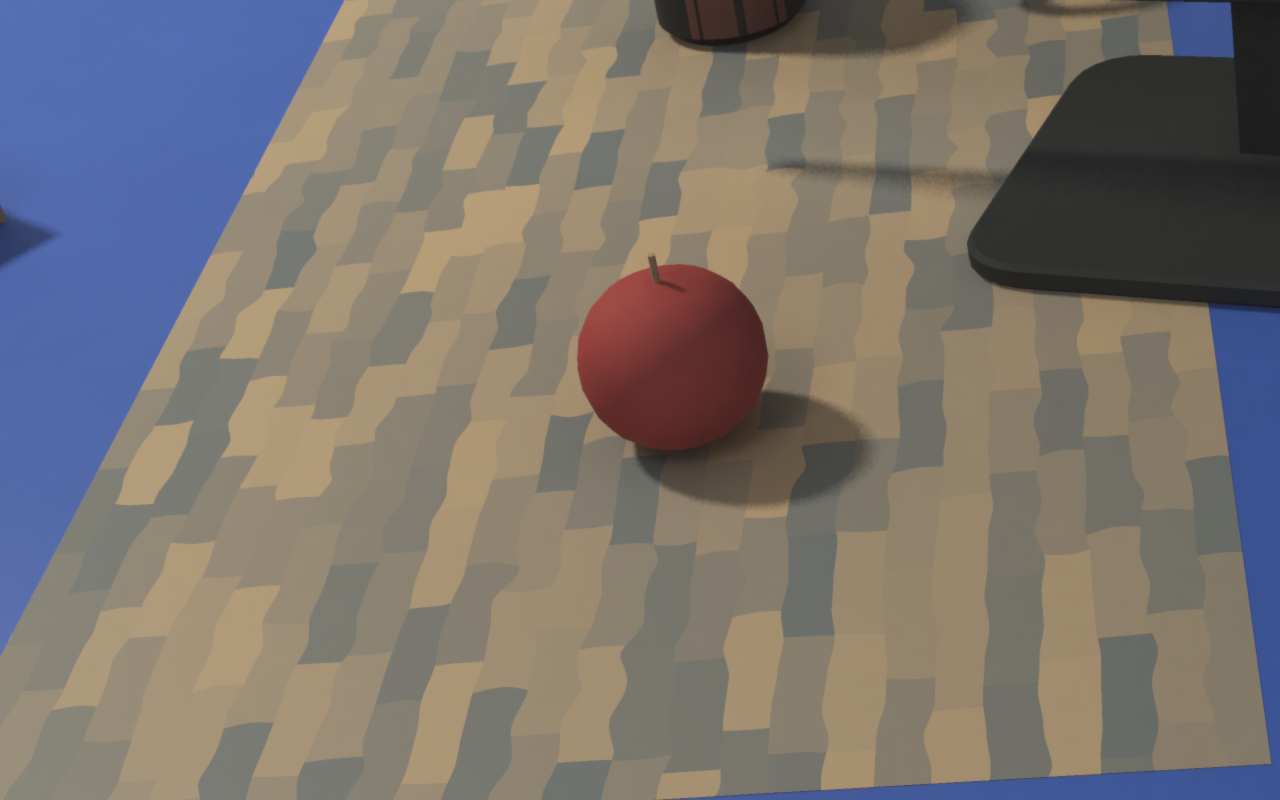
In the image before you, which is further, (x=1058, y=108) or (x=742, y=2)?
(x=742, y=2)

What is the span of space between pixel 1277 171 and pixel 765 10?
0.906 feet

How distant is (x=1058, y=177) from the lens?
36.48 inches

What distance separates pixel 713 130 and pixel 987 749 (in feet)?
1.364

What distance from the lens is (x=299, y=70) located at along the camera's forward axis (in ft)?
3.844

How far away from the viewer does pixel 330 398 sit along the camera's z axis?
35.76 inches

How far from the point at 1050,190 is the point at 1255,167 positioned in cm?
7.4

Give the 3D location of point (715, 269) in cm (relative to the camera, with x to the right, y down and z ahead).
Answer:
(2.8, -4.9, 93.6)

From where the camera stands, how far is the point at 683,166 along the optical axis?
1.013 m

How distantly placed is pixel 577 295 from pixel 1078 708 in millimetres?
315

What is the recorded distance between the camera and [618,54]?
1.119 metres

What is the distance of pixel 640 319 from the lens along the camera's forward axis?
2.639 feet

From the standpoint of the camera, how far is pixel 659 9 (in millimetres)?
1113

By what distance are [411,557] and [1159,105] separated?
1.161 ft

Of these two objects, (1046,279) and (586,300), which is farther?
(586,300)

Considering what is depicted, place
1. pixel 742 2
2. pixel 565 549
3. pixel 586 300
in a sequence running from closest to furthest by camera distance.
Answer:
pixel 565 549
pixel 586 300
pixel 742 2

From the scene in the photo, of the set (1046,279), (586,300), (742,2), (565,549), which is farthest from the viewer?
(742,2)

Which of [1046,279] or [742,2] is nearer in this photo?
[1046,279]

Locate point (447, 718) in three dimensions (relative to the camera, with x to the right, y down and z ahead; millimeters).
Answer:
(-57, 95, 738)

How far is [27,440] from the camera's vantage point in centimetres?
92.4

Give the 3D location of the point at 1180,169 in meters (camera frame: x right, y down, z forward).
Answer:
(0.199, -0.085, 0.915)

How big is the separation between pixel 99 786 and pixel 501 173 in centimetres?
37.9

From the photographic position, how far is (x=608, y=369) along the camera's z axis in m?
0.808
